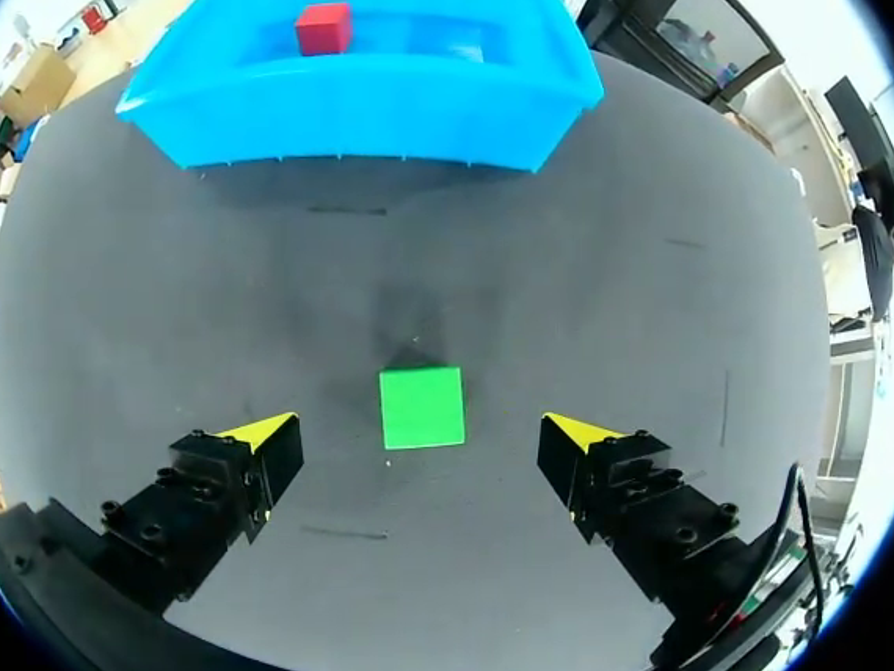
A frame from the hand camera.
Between the blue plastic box and the red cube at pixel (325, 38), the one that comes first in depth is the blue plastic box.
A grasp on the green cube at pixel (419, 398) requires a jaw opening of about 2.9 cm.
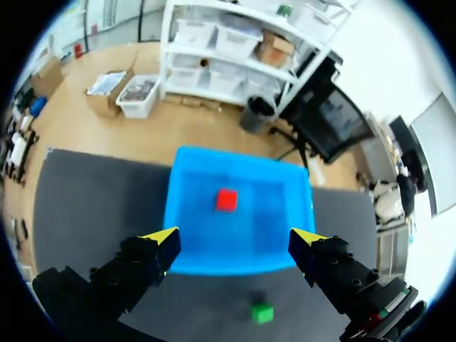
Between the red cube and the box at pixel (274, 50), the one that comes first in depth is the red cube.
A grasp on the red cube requires a jaw opening of about 3.2 cm.
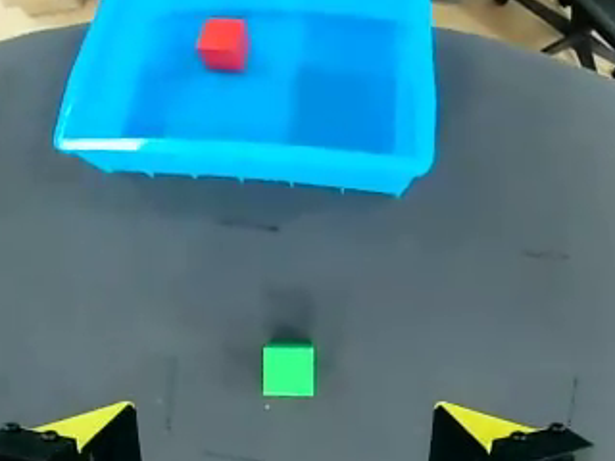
Between the green cube at pixel (289, 362) and the blue plastic box at pixel (331, 106), the one that comes first in depth is the green cube.
